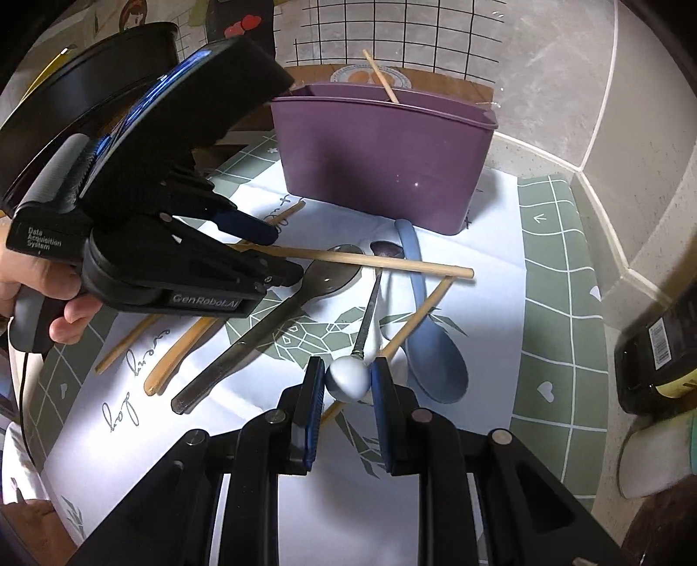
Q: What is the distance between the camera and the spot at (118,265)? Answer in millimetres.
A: Around 61 mm
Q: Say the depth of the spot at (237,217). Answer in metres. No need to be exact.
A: Around 0.17 m
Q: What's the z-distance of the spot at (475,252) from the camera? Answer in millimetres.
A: Around 206 mm
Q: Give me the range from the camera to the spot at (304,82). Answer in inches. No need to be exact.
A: Around 12 in
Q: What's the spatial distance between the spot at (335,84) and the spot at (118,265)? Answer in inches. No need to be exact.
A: Around 10 in
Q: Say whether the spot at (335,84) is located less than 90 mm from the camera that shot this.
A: No
